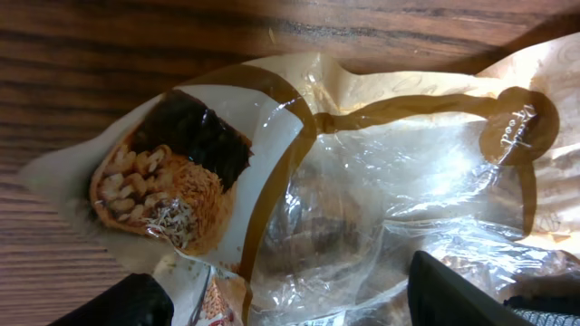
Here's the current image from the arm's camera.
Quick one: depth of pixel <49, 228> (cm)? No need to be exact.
10 cm.
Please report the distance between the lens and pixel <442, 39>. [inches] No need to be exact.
3 in.
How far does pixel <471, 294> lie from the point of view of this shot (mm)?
66 mm.
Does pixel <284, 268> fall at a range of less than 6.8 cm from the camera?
No.
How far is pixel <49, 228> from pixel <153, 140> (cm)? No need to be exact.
6 cm.
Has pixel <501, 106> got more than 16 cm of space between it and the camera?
No.
